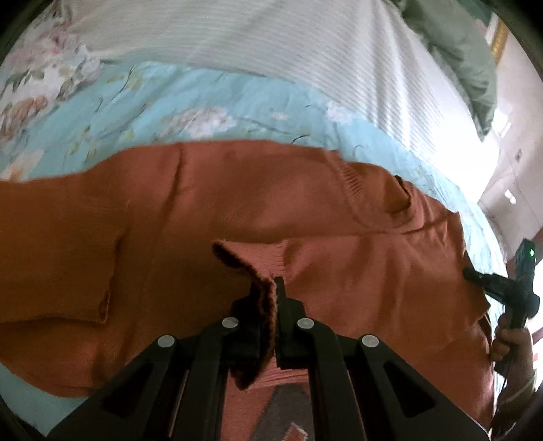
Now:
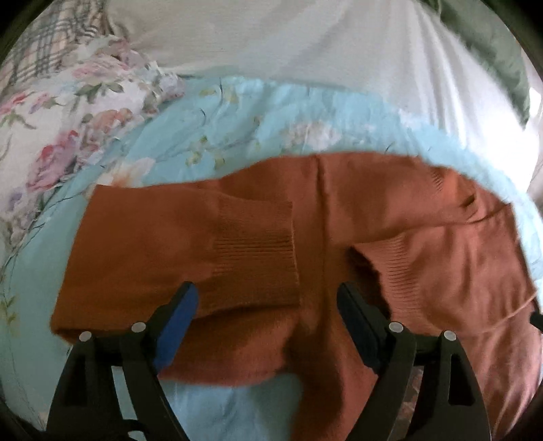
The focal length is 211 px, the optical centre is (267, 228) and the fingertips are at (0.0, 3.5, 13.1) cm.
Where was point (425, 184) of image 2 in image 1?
[335, 183]
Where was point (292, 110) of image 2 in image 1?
[190, 95]
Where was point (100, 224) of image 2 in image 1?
out of view
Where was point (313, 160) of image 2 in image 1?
[176, 150]
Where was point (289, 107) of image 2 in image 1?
[189, 92]
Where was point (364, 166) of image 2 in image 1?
[251, 157]
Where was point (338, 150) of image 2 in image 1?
[223, 138]
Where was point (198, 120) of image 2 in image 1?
[92, 108]
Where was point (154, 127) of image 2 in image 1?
[56, 116]
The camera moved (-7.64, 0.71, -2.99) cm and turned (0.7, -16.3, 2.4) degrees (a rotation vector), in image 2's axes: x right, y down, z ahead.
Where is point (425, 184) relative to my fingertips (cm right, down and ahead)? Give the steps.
Match in image 1: (335, 183)
Lens distortion: too large to triangulate
Estimated depth: about 20.4 cm
Right of the camera: about 19.6 cm
Down from the camera: about -5.4 cm
Offset = (right, down, depth) - fingertips = (19.6, -5.4, 20.4) - (0.0, 3.5, 13.1) = (19.6, -8.9, 7.3) cm
If I closed now, would that point be between the fingertips? no
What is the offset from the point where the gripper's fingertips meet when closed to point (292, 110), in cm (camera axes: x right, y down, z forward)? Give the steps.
Match in image 1: (190, 95)
Lens distortion: too large to triangulate
Estimated depth: about 27.1 cm
Right of the camera: about 3.7 cm
Down from the camera: about -17.2 cm
Offset = (right, down, depth) - fingertips = (3.7, -17.2, 27.1) - (0.0, 3.5, 13.1) = (3.7, -20.7, 14.0) cm
If I closed now, would that point be between the fingertips? no
